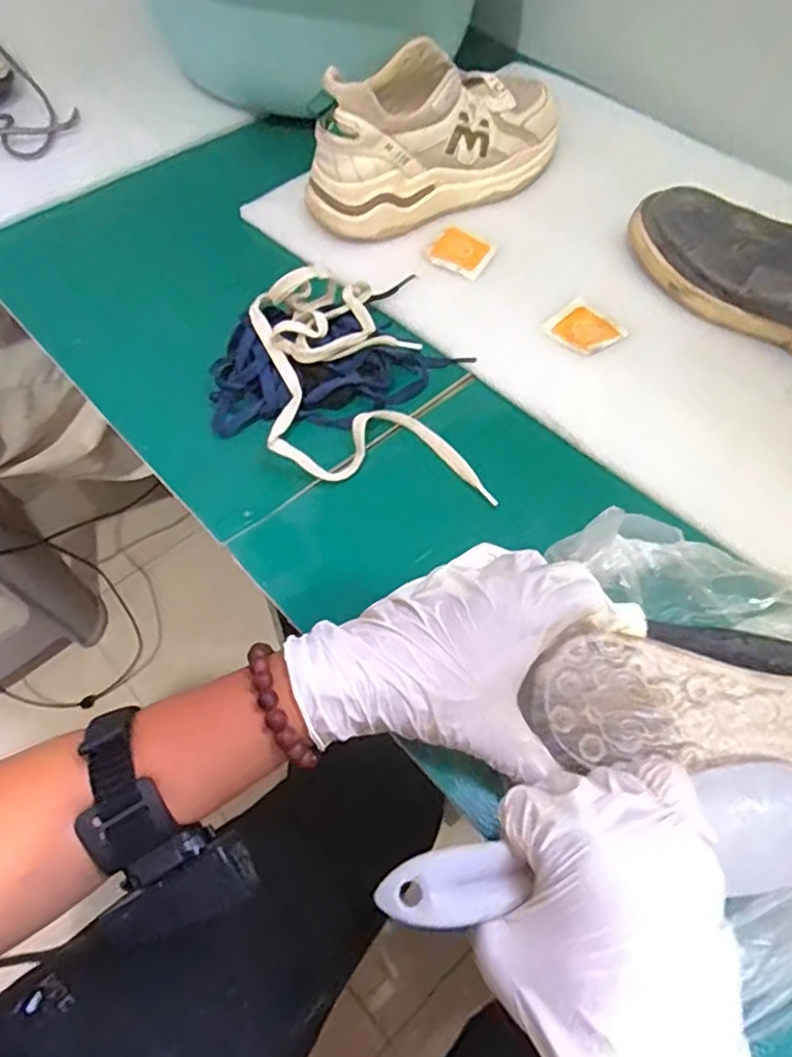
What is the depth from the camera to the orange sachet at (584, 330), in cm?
48.8
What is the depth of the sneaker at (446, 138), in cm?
53.8
